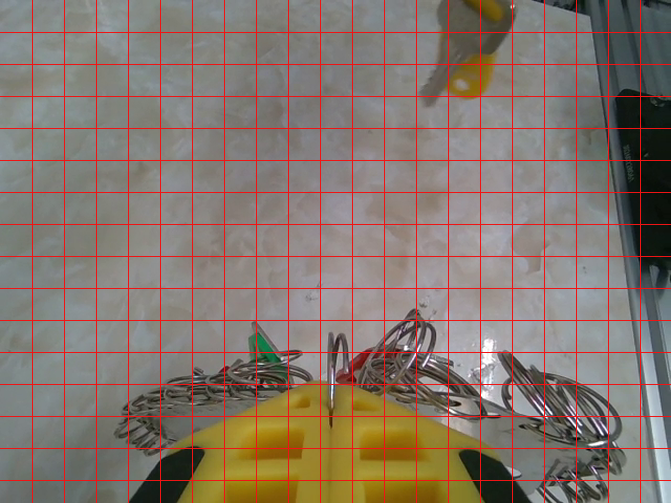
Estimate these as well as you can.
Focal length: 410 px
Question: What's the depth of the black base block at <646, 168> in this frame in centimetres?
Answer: 33.9 cm

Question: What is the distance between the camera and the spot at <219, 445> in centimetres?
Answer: 6.5 cm

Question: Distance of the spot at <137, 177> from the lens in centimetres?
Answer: 28.8 cm

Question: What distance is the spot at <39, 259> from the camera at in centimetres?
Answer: 25.0 cm

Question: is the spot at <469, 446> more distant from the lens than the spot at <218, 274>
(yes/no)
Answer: no

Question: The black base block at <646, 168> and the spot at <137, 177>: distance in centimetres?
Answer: 40.2 cm

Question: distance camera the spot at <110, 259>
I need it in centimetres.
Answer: 25.6 cm

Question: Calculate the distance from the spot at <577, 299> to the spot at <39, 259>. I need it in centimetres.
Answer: 35.3 cm

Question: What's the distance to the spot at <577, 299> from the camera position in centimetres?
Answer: 28.4 cm

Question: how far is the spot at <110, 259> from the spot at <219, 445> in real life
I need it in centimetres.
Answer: 22.6 cm

